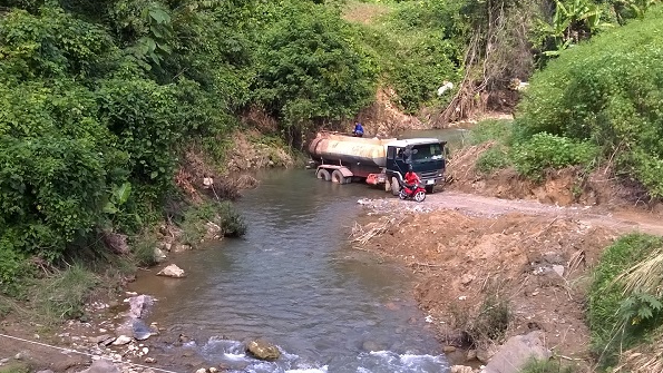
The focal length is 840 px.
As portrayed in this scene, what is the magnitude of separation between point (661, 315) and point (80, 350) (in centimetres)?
795

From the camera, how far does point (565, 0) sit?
36540mm

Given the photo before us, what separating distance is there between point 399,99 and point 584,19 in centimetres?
870

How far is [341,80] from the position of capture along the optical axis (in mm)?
29942

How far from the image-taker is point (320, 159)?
27.4 m

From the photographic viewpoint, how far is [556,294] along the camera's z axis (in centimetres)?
1369

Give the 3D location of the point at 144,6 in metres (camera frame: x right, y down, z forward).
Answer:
(-4.65, -4.50, 20.65)

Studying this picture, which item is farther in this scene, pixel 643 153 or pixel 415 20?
pixel 415 20

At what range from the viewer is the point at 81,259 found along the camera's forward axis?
1531 centimetres

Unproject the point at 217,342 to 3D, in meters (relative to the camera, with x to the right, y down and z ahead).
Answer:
(-1.79, 2.45, 13.45)

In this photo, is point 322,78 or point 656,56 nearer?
point 656,56

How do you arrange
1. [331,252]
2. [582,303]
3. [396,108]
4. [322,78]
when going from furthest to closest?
[396,108] → [322,78] → [331,252] → [582,303]

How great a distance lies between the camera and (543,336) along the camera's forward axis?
12653 millimetres

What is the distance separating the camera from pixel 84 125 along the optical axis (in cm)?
1566

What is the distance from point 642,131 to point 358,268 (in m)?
6.91

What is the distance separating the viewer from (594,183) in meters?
19.1

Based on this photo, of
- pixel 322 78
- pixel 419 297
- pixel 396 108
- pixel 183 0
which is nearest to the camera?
pixel 419 297

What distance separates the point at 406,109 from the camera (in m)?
36.4

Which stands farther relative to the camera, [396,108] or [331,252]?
[396,108]

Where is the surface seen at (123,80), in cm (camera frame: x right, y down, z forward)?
(-444, -227, 1781)

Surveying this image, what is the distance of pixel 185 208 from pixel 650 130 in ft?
34.8

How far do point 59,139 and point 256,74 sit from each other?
14865 millimetres

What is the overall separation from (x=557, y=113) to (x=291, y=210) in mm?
7467
